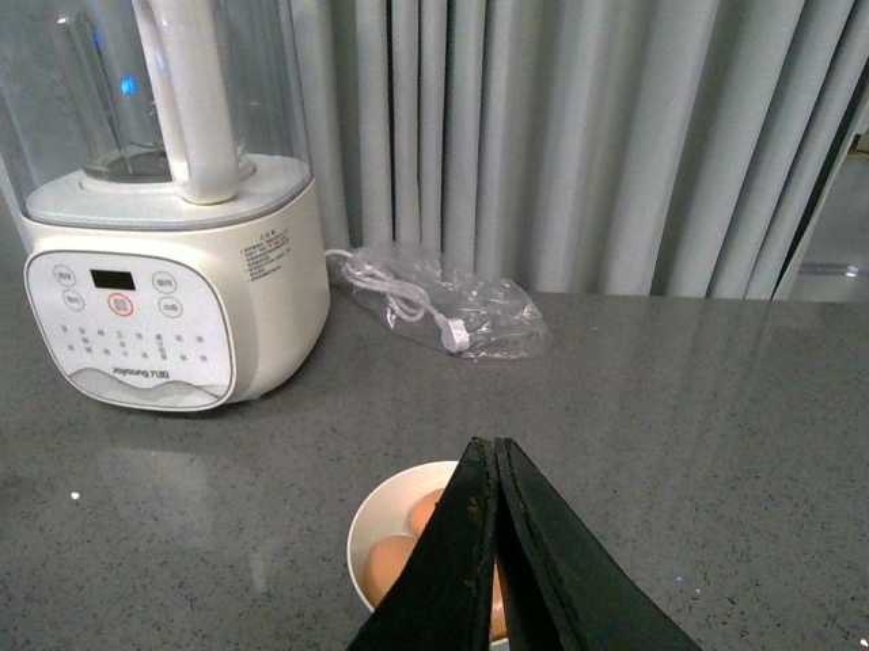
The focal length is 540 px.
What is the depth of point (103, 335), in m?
0.393
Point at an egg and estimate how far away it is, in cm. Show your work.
Pixel: (387, 559)
Opposite edges: (365, 592), (402, 536)
Size in the image = √((402 − 365)² + (592 − 536)²) = 67 px
Physical size ≈ 3.5 cm
Depth = focal length × physical size / size in the image = 540 × 3.5 / 67 = 28.2 cm
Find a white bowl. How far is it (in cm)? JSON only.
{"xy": [382, 518], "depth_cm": 31.9}
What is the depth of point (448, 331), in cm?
53.6
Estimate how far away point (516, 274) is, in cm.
68.8
